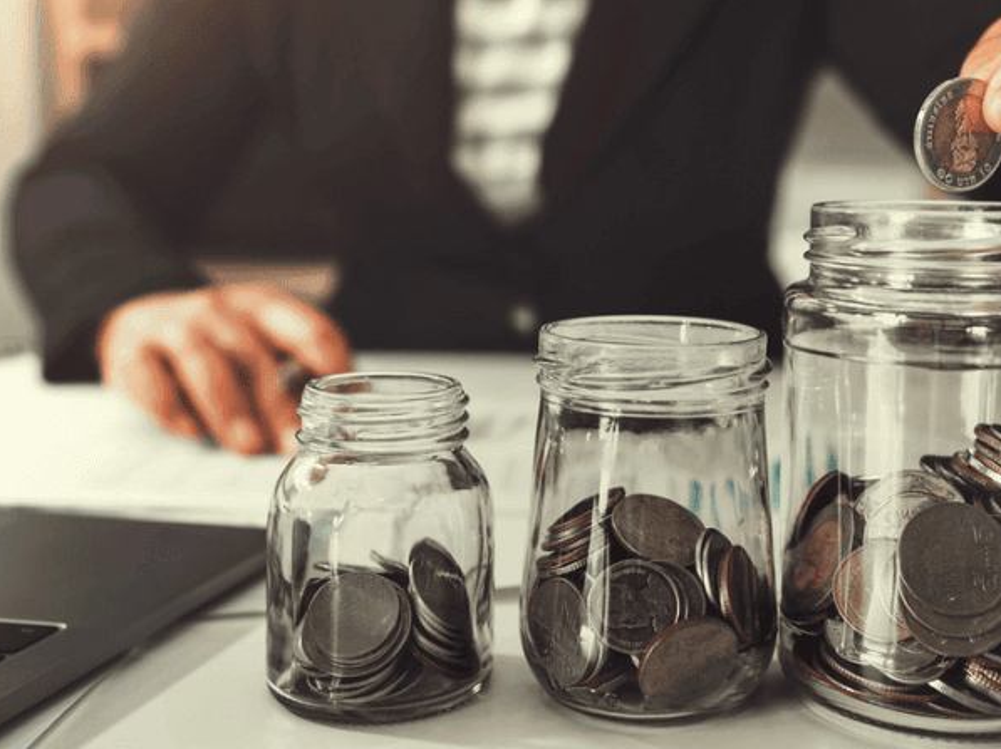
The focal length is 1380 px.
In this image, the depth of the small glass jar @ (941, 468) is roughly 28.3 centimetres.
Depth comparison of the coin in jar @ (956, 560) and the coin held between fingers @ (956, 136): the farther is the coin held between fingers.
The glass jar rim @ (936, 210) appears at a camera distance of 29.8 centimetres.
In this image, the depth of the spot at (689, 543) is roughly 28.1 centimetres.
